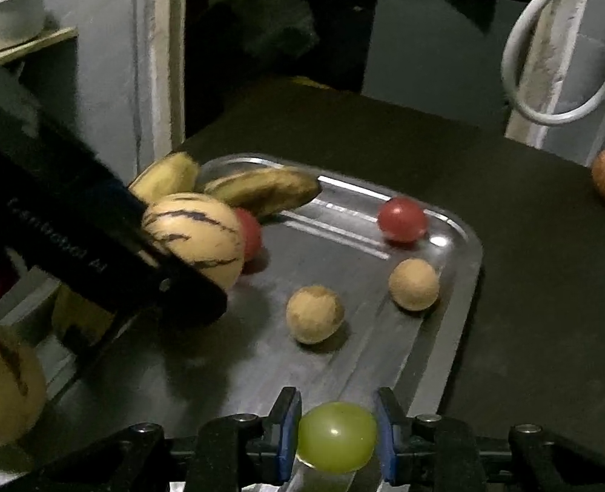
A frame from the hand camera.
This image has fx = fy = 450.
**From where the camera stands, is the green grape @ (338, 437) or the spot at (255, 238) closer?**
The green grape @ (338, 437)

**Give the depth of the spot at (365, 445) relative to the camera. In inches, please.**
5.0 in

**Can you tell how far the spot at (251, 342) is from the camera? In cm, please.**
22.2 cm

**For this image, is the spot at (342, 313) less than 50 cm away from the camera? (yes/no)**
Yes

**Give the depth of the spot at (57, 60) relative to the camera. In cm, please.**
92.3 cm

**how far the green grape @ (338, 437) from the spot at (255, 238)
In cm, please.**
14.7 cm

